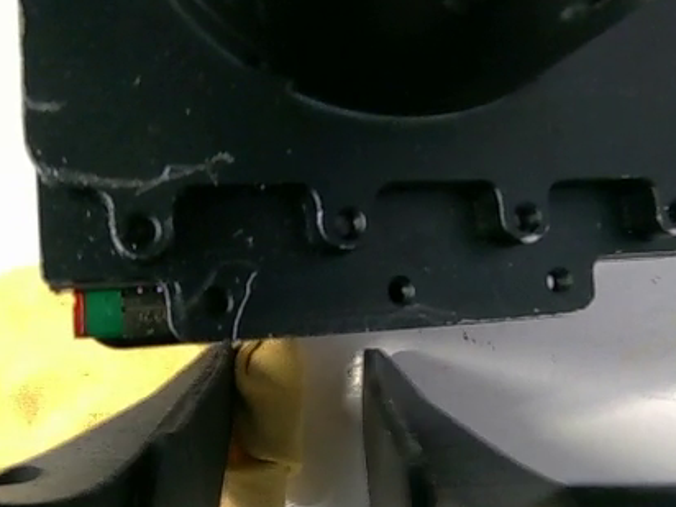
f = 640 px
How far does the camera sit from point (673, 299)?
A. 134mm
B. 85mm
A. 134mm
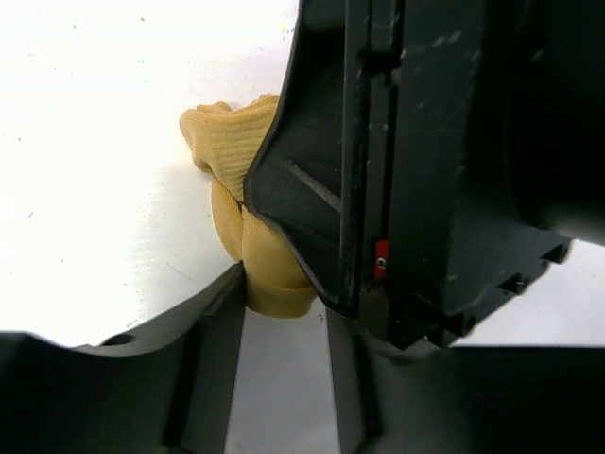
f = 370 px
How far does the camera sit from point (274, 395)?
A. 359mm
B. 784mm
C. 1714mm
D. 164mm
D. 164mm
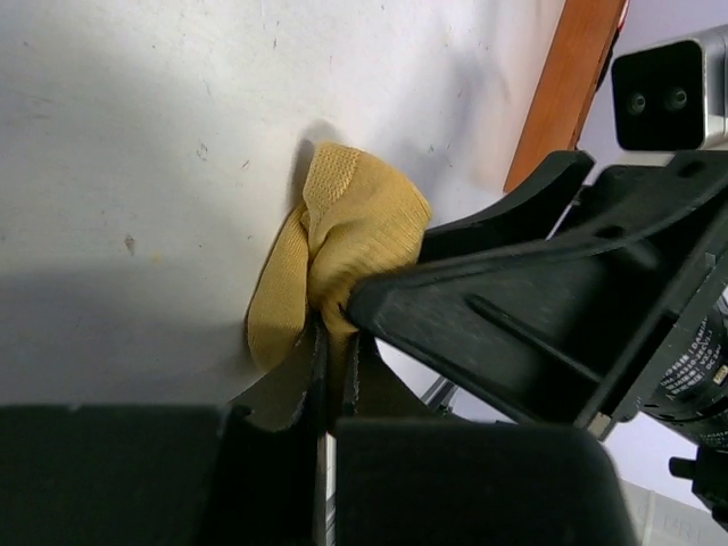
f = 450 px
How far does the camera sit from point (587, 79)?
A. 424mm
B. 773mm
A. 424mm
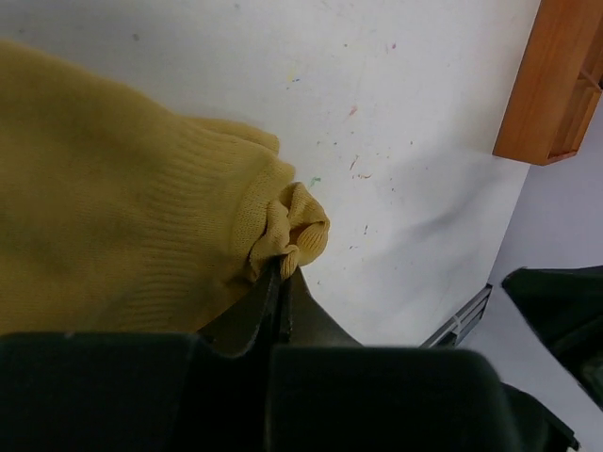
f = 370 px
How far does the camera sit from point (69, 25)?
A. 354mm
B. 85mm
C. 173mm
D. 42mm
B. 85mm
